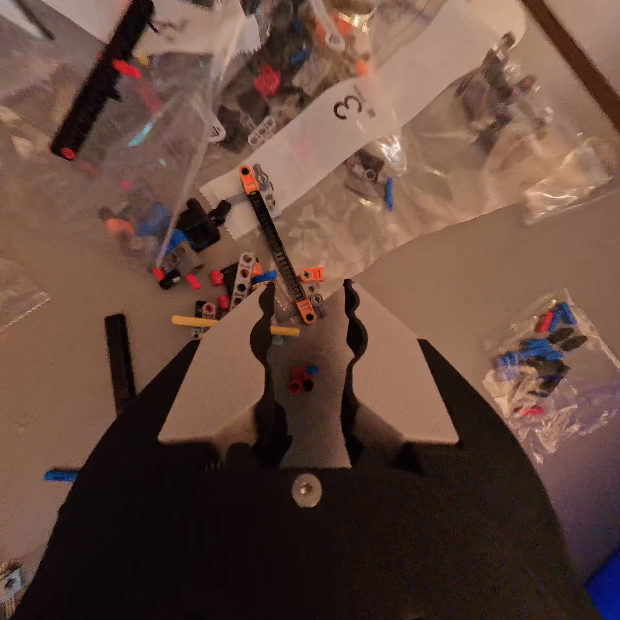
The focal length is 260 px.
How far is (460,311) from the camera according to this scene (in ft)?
0.57

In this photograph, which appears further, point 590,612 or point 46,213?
point 46,213

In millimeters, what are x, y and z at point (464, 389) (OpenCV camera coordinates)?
(44, 23, 75)

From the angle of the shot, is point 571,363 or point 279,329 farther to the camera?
point 571,363

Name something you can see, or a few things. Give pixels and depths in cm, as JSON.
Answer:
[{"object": "yellow axle", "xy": [194, 321], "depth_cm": 14.7}]

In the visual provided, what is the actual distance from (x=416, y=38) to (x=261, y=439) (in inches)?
10.89

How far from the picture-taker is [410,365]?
0.270 ft

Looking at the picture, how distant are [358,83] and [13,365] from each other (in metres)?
0.27

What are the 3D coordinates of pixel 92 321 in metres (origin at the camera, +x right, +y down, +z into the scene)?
(-0.133, 0.007, 0.159)

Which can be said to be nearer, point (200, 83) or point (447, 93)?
point (200, 83)

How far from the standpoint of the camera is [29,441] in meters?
0.15

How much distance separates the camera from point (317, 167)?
0.552ft

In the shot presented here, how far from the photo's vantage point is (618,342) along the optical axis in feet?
0.59

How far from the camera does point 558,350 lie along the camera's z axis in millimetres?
175

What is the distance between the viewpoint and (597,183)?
162 millimetres

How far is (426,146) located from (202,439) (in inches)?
8.35

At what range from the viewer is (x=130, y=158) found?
0.16 metres

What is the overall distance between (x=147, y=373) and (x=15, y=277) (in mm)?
99
